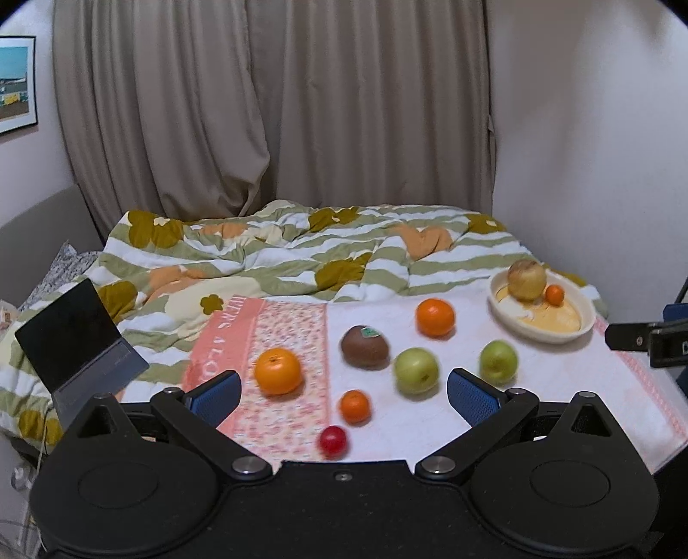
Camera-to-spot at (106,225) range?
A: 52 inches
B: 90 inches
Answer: A: 52 inches
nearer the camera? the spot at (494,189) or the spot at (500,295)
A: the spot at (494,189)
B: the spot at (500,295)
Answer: B: the spot at (500,295)
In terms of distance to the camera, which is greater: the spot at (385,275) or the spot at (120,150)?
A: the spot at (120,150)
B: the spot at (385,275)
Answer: A: the spot at (120,150)
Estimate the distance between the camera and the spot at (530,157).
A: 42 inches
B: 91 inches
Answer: A: 42 inches
